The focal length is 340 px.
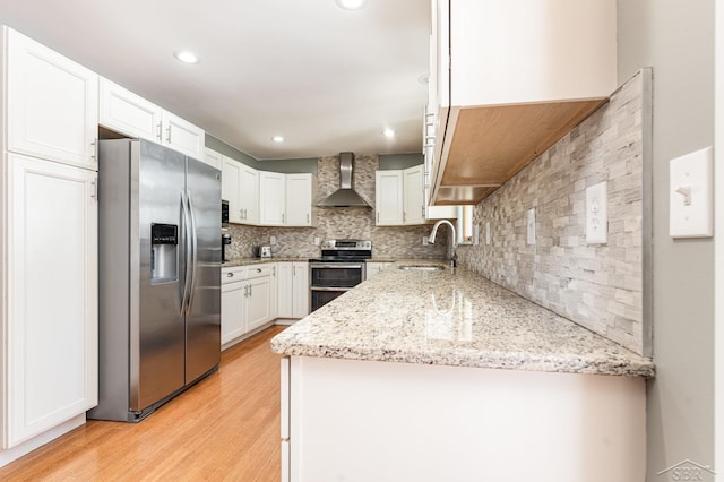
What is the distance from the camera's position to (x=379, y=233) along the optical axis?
5102mm

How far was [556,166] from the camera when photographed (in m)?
0.93

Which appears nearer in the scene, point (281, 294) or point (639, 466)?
point (639, 466)

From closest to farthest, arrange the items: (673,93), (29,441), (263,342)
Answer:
(673,93)
(29,441)
(263,342)

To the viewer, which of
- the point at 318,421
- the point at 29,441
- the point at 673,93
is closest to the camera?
the point at 673,93

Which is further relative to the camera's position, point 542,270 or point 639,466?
point 542,270

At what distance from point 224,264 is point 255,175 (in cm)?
150

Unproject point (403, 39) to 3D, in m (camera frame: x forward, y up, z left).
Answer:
(2.21, 1.30, -0.27)

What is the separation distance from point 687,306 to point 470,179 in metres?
1.11

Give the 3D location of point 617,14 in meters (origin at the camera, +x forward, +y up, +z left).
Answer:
(0.66, 0.44, -0.49)

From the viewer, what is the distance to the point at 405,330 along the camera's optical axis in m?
0.73

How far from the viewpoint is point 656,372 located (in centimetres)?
54

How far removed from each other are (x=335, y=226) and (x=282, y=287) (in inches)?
47.8

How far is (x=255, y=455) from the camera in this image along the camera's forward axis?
5.76 ft

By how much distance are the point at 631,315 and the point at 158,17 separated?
2589mm

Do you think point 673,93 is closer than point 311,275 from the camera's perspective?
Yes

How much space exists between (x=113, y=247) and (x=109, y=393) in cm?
89

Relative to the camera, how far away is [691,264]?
1.53ft

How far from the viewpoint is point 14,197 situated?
64.9 inches

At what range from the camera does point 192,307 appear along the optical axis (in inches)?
102

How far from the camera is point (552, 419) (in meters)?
0.59

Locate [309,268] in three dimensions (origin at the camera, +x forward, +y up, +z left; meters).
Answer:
(4.65, -0.38, 0.71)

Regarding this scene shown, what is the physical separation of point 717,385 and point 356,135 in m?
3.99
